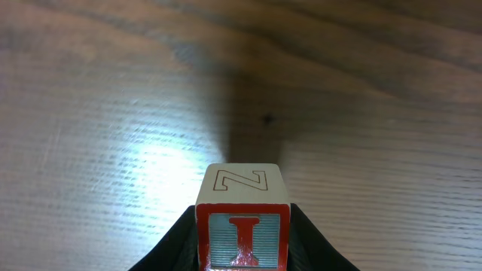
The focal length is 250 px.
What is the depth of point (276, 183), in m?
0.086
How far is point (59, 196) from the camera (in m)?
0.131
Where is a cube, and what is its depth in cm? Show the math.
Position in the image: (243, 206)
Edges: (196, 217), (289, 217)
Apparent span = 289 − 196 = 93 px
True span ≈ 2.9 cm
Distance = focal length × true span / apparent span = 250 × 2.9 / 93 = 7.8 cm
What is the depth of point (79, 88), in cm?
11.4
